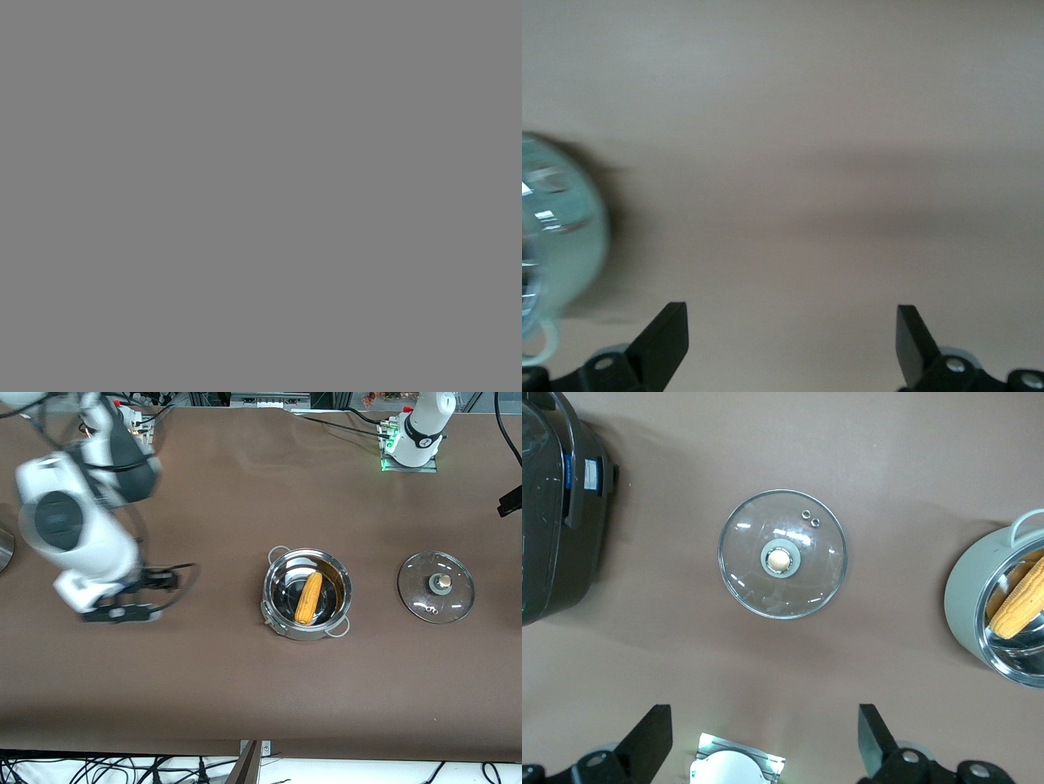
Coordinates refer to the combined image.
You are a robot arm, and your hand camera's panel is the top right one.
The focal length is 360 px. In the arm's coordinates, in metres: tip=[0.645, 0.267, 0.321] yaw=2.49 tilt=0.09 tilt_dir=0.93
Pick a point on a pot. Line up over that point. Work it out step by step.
Pot: at (559, 228)
Where the gripper would land: (808, 178)
Error right in the picture ≈ -0.274 m
Error up in the picture ≈ -0.034 m
Picture right, in the arm's axes = (cos(yaw), sin(yaw)) = (cos(2.49), sin(2.49)) = (-0.795, 0.606)
Picture up, in the arm's axes = (-sin(yaw), cos(yaw)) = (-0.606, -0.795)
Move = error right × picture right + error up × picture up = -0.274 × (-0.795, 0.606) + (-0.034) × (-0.606, -0.795) = (0.238, -0.139) m
Goal = tip + move = (0.645, 0.267) + (0.238, -0.139) = (0.883, 0.128) m
Length of the move = √(0.238² + (-0.139)²) = 0.276 m
Lined up to begin with (within 0.02 m)? 0.276 ≥ 0.02, so no
